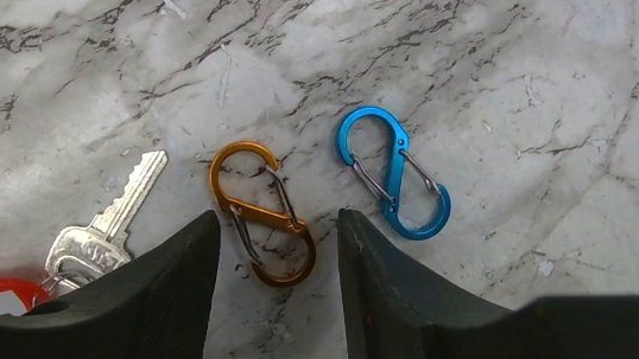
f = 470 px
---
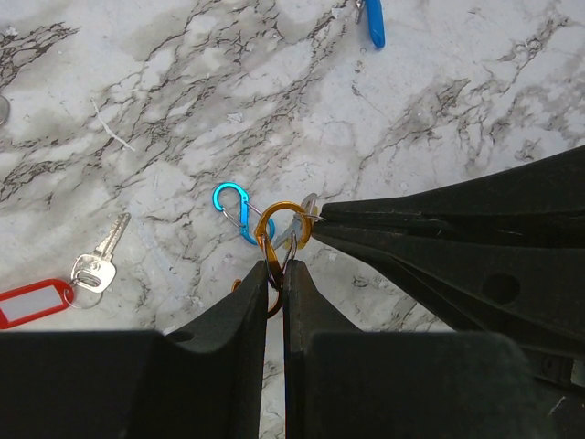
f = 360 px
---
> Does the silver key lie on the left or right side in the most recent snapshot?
left
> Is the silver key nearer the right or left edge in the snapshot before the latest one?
left
